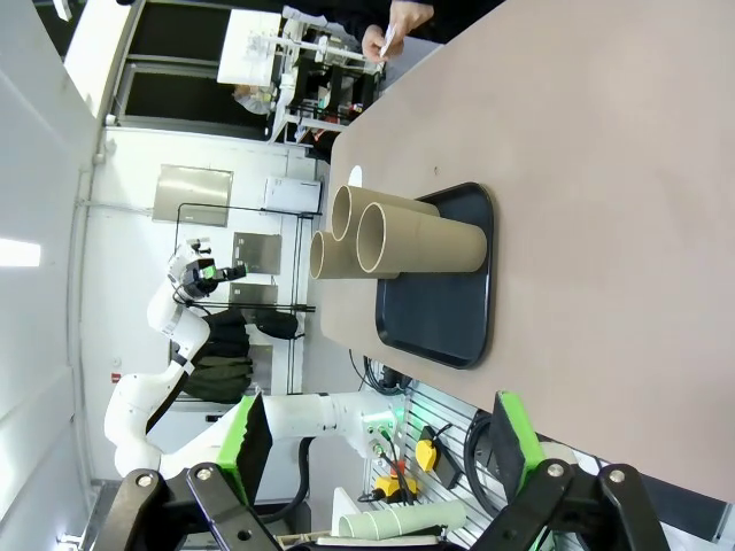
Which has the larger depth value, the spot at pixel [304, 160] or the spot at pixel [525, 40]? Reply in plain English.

For the spot at pixel [304, 160] versus the spot at pixel [525, 40], the deeper object is the spot at pixel [304, 160].

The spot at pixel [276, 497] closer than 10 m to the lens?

yep

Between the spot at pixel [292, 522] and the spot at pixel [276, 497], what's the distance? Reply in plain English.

The distance of the spot at pixel [292, 522] from the spot at pixel [276, 497] is about 0.76 m.

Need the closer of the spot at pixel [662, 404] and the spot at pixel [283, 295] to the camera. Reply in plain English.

Comparing how far the spot at pixel [662, 404] and the spot at pixel [283, 295] are from the camera, the nearer is the spot at pixel [662, 404].

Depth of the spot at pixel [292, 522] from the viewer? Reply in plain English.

The camera sees the spot at pixel [292, 522] at a depth of 4.77 m.

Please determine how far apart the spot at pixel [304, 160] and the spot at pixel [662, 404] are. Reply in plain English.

The distance from the spot at pixel [304, 160] to the spot at pixel [662, 404] is 4.52 m.

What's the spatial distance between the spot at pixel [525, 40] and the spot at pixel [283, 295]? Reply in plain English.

The actual distance between the spot at pixel [525, 40] and the spot at pixel [283, 295] is close to 4.19 m.

